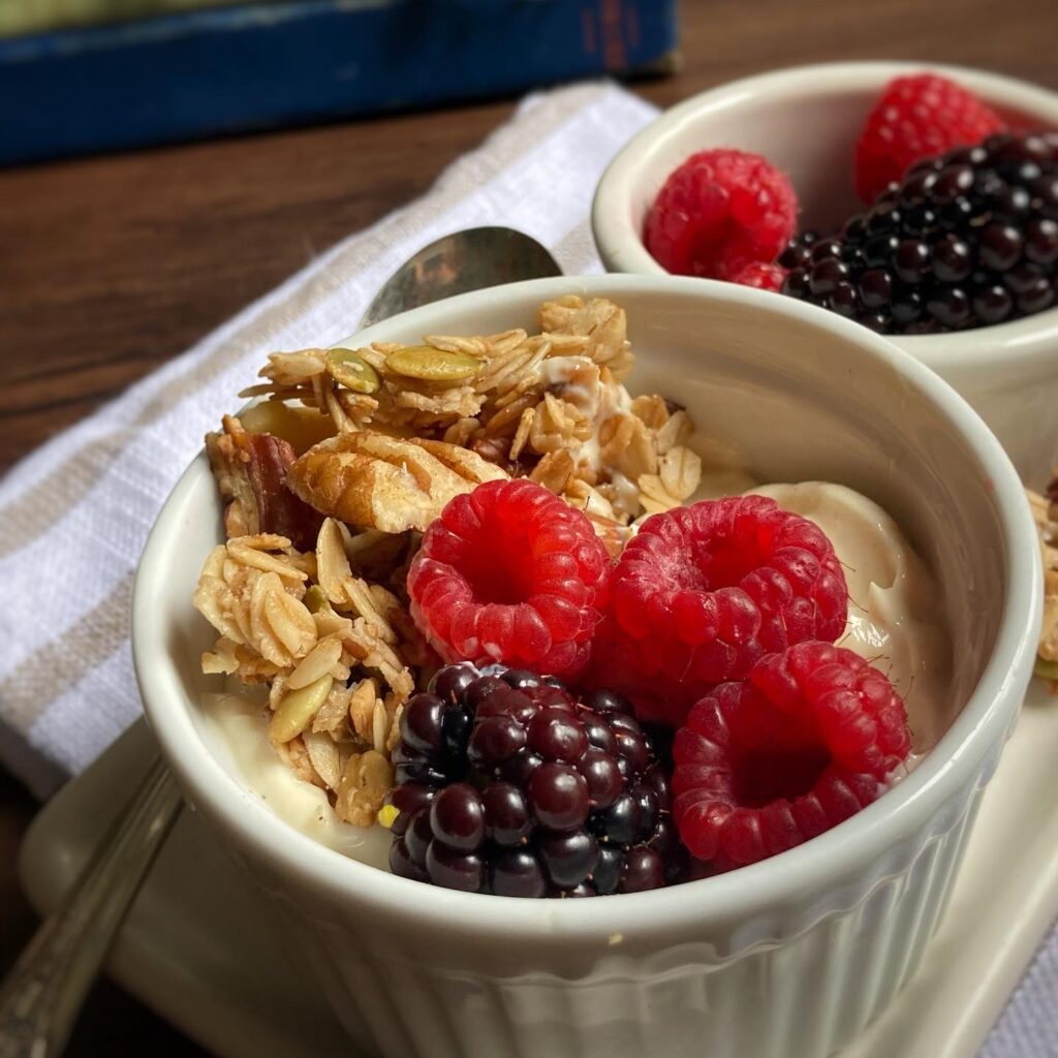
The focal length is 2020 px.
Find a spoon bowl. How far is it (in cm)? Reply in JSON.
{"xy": [461, 269], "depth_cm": 26.6}
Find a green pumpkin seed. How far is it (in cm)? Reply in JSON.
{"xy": [433, 364], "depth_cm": 21.6}
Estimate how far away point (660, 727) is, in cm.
19.8
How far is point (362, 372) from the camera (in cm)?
21.5
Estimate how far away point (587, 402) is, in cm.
22.2
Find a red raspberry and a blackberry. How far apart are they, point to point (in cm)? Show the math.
Red raspberry: at (715, 600), depth ≈ 19.3 cm
Blackberry: at (529, 790), depth ≈ 18.0 cm
Difference in the image plane ≈ 2.4 cm
Depth difference = 19.3 − 18.0 = 1.3 cm
Straight-line distance = √(difference in the image plane² + depth difference²) = √(2.4² + 1.3²) = 2.7 cm
